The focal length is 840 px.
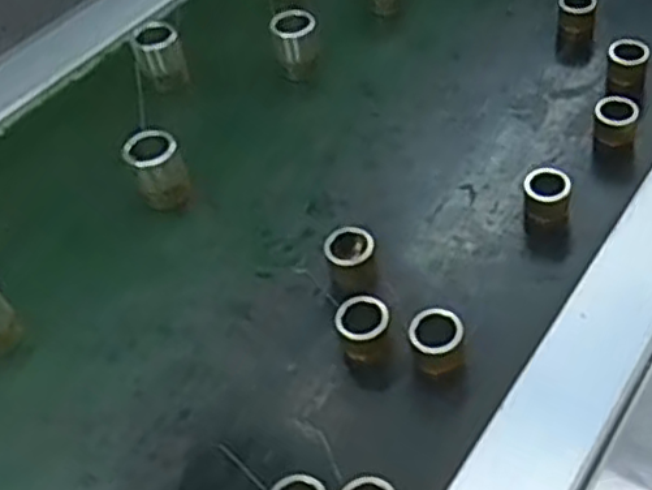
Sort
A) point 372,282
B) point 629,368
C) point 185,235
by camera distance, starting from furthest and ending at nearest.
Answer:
point 185,235 → point 372,282 → point 629,368

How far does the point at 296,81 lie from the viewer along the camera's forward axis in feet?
1.520

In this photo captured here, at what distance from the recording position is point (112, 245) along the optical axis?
1.320ft

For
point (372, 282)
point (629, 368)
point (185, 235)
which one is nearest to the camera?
point (629, 368)

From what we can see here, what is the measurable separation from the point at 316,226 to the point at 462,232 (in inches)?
2.61

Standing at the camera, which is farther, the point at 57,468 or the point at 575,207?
the point at 575,207

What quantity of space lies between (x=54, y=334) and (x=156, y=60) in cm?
15.9

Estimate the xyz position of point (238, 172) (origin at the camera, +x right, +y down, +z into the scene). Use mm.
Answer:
(-42, -36, 425)

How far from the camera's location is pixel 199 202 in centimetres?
41.2

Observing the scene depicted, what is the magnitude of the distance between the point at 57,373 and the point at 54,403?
14 mm

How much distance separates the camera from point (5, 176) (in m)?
0.445

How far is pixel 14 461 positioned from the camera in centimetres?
33.0

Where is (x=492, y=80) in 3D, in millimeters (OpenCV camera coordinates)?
(90, -89, 443)

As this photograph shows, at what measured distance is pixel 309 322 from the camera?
1.154ft

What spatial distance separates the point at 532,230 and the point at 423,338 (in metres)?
0.086

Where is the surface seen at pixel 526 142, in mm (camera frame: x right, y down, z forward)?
(100, -51, 409)

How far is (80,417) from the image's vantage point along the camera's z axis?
0.339 meters

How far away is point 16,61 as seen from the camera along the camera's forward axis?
49.9 centimetres

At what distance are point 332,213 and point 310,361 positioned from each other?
8.0cm

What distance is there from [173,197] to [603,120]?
20.5 centimetres

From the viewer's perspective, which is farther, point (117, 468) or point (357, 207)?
point (357, 207)

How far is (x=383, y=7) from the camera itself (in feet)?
1.648
